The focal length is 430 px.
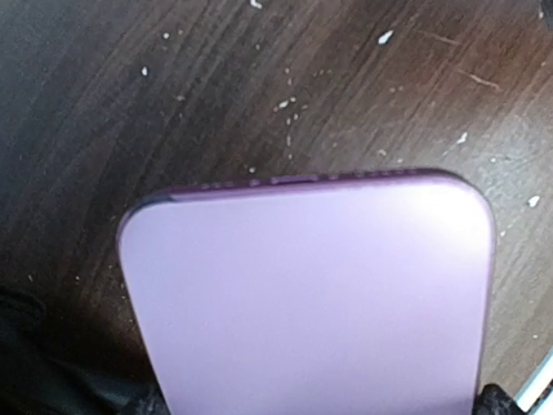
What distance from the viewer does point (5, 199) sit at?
226 millimetres

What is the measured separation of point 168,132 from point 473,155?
0.16 metres

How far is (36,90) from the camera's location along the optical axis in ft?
0.72

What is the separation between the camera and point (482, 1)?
0.20 m

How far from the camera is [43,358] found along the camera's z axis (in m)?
0.17

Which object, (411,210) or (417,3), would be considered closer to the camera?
(411,210)

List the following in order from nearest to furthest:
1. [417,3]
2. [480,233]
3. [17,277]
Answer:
[480,233]
[417,3]
[17,277]

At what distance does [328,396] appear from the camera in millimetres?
84

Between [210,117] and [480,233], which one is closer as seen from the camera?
[480,233]

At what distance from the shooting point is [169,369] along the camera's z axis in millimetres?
87

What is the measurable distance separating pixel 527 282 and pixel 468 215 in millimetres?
175

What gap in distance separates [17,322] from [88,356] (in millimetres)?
69

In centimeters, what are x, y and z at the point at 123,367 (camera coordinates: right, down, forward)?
(-8.9, 9.1, 22.8)

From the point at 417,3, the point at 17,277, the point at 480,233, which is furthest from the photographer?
the point at 17,277

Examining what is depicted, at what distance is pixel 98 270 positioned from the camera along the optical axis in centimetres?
22.4

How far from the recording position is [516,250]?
0.20 m

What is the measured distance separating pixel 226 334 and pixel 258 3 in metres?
0.18

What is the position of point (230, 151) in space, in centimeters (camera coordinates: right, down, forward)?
(-2.3, -2.7, 21.2)

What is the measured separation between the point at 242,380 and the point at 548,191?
0.642ft

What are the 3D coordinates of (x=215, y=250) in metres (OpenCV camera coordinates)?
(-0.011, 0.008, 0.077)

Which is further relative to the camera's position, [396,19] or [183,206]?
[396,19]

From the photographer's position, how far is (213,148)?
0.21m

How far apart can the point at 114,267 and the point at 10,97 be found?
0.390 feet
